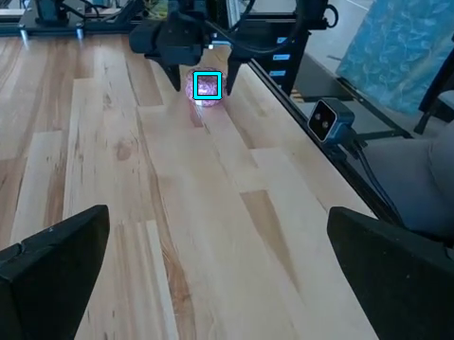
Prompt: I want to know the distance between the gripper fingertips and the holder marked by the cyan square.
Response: 36.3 cm

